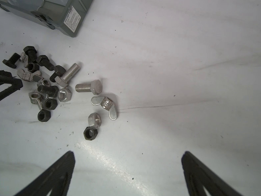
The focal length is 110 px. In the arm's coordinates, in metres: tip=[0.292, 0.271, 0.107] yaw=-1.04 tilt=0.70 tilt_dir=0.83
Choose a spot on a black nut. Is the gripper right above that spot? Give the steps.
Black nut: pixel (90, 133)
Going straight down, the gripper lands at: (140, 138)
Gap right in the picture ≈ -0.091 m
Gap up in the picture ≈ 0.005 m
Picture right, in the arm's axes = (cos(yaw), sin(yaw)) = (cos(-1.04), sin(-1.04)) = (0.506, -0.862)
Picture up, in the arm's axes = (-sin(yaw), cos(yaw)) = (0.862, 0.506)
Move = gap right × picture right + gap up × picture up = -0.091 × (0.506, -0.862) + 0.005 × (0.862, 0.506) = (-0.042, 0.081) m
New position = tip + move = (0.292, 0.271) + (-0.042, 0.081) = (0.250, 0.352) m
Length of the move = √((-0.042)² + 0.081²) = 0.091 m
Lined up (within 0.02 m)? 0.091 ≥ 0.02, so no
